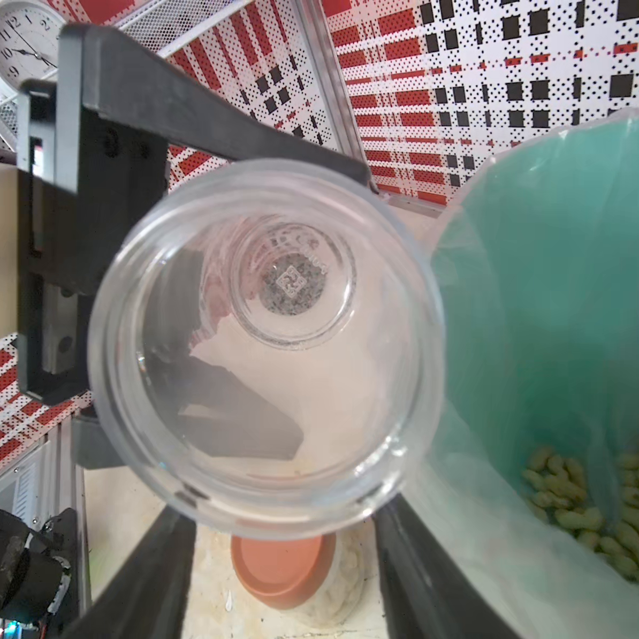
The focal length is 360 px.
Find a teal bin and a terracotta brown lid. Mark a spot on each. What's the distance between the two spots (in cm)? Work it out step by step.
Teal bin: at (614, 250), depth ~ 22.4 cm
Terracotta brown lid: at (282, 569), depth ~ 25.8 cm
Offset in the image plane ~ 29.4 cm
Depth offset = 25.8 - 22.4 = 3.4 cm
Straight-line distance = sqrt(offset in the image plane**2 + depth offset**2) = sqrt(29.4**2 + 3.4**2) = 29.6 cm
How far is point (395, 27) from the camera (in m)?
0.511
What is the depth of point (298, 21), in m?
0.627
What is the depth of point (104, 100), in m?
0.093
